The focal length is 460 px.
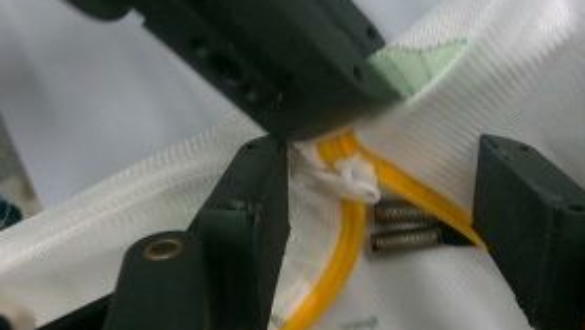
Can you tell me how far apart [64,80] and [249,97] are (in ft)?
0.358

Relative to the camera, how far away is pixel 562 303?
63 mm

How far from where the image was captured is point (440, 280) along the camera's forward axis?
11.7cm

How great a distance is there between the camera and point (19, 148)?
0.509 feet

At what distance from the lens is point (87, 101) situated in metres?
0.154

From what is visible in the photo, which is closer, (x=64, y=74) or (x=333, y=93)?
(x=333, y=93)

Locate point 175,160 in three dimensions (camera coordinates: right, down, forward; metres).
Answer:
(-0.027, -0.001, 0.112)

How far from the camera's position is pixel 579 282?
62 millimetres

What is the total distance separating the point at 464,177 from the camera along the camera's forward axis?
3.93 inches

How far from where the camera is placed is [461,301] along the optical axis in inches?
4.54

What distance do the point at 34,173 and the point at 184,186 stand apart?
0.214ft

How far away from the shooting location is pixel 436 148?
96mm

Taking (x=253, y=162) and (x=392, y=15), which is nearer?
(x=253, y=162)

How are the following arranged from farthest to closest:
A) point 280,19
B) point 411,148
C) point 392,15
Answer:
point 392,15 → point 411,148 → point 280,19

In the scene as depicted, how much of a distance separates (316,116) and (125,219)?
0.064 m

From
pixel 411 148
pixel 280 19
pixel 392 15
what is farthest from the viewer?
pixel 392 15

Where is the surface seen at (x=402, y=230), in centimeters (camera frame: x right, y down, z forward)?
(2.8, 1.6, 11.4)

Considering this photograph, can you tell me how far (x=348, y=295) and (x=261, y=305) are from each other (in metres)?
0.051

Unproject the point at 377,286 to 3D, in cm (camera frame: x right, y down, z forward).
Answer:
(2.2, 3.2, 11.9)

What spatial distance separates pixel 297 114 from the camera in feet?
0.253

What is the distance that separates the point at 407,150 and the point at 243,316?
50 millimetres

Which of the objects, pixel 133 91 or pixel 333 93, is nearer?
pixel 333 93

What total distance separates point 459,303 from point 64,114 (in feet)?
0.436
